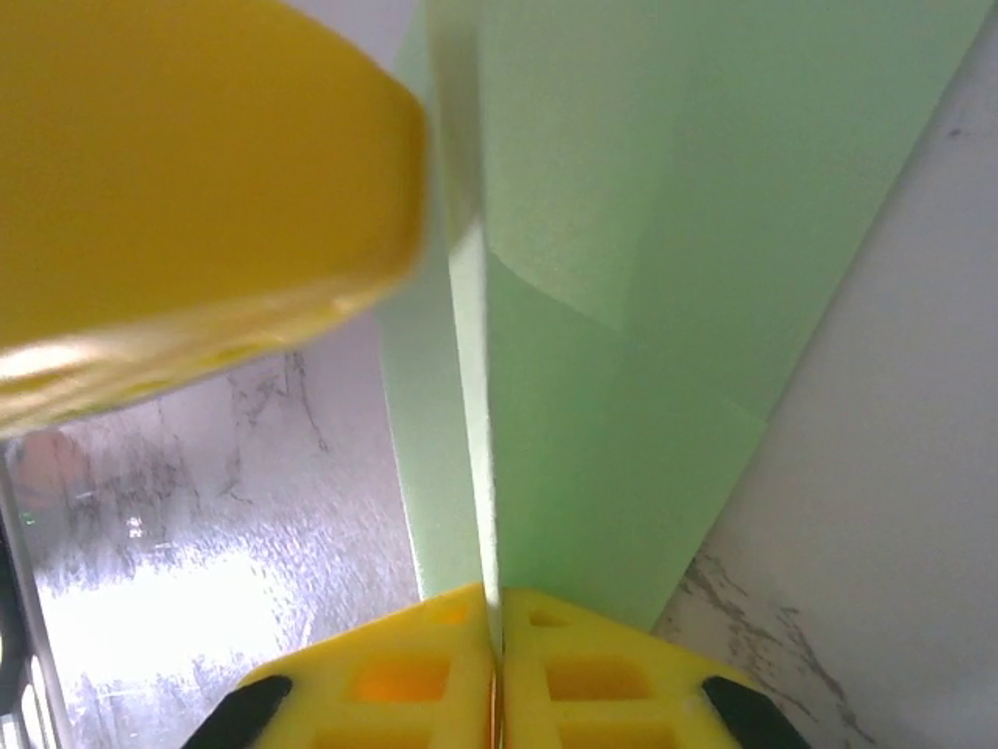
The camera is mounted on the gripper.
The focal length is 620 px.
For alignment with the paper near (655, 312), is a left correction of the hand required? Nope.
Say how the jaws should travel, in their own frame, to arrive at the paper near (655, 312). Right: 2.0 cm, up: 4.6 cm and forward: 0.7 cm.
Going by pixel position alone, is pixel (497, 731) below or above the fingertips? Below.
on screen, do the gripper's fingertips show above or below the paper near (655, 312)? Below.
